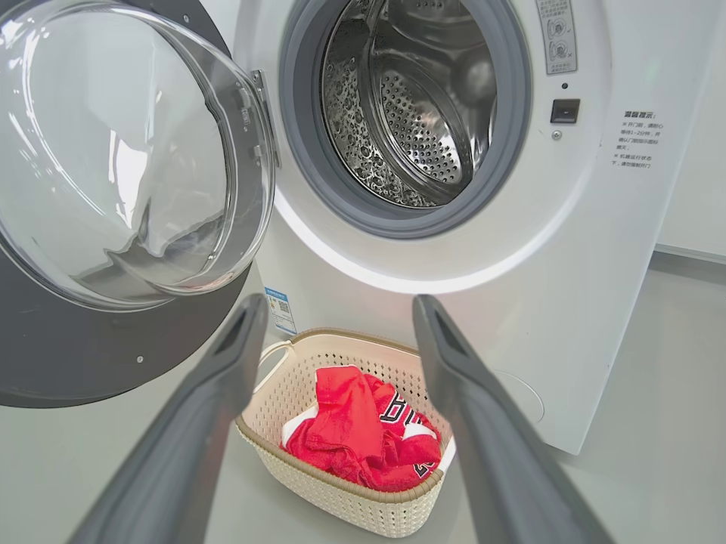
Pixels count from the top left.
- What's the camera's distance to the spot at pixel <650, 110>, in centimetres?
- 30.2 centimetres
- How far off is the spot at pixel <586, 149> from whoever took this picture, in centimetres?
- 34.6 centimetres
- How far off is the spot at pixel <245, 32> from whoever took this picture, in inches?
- 16.9 inches
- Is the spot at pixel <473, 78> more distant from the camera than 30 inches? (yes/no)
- no
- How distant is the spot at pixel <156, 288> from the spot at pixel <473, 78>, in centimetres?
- 52.2 centimetres
